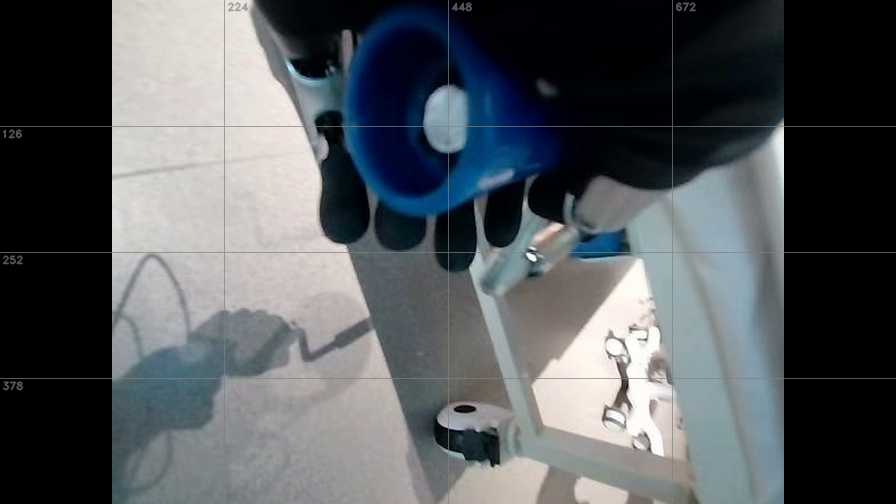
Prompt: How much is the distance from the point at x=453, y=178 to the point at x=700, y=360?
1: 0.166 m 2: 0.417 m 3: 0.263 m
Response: 3

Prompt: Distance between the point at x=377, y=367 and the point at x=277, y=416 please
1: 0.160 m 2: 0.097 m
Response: 1

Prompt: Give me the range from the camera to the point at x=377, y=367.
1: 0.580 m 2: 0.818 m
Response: 1

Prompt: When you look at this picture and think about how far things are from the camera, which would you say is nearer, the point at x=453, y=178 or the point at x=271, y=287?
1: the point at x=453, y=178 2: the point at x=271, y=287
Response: 1

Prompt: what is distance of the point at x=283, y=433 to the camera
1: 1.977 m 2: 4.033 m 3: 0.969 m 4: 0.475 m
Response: 4

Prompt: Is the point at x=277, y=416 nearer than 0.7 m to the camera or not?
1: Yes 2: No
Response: 1

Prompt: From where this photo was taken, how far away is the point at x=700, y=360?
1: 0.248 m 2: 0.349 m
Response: 1

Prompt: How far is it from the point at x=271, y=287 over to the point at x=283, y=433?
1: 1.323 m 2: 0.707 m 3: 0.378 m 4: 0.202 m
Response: 4

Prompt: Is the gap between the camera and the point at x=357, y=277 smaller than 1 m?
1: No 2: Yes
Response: 2

